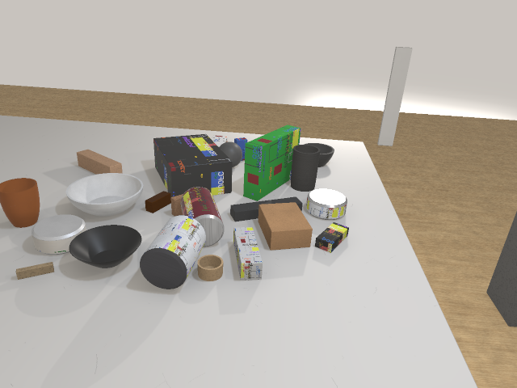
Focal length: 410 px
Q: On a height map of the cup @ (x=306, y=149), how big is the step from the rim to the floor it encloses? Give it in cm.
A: 9.3
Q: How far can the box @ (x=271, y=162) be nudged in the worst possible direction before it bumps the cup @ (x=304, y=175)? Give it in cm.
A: 1.1
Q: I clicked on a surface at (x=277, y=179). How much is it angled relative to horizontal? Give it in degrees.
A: 90
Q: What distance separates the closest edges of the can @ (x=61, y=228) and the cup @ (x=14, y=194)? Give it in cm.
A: 4.2
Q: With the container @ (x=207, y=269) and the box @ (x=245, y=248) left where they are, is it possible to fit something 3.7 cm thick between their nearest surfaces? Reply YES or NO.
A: NO.
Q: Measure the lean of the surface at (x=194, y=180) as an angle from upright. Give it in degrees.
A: 0
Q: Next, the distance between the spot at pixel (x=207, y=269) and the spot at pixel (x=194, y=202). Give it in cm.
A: 15.6
